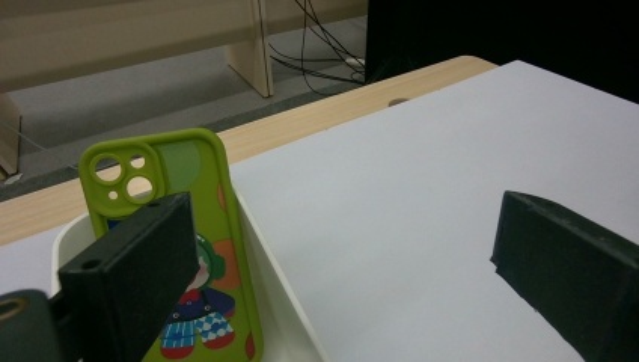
The real-world distance between pixel column 137, row 76 and pixel column 61, row 41 is approximately 860 millimeters.
Of pixel column 255, row 344 and pixel column 315, row 65, the camera is closer to pixel column 255, row 344.
The estimated depth of pixel column 630, row 172 from the camera is 353 millimeters.
Pixel column 391, row 88 appears at a camera distance of 540 millimeters.
Measured from the camera, pixel column 61, row 41 is 1182 millimeters away.
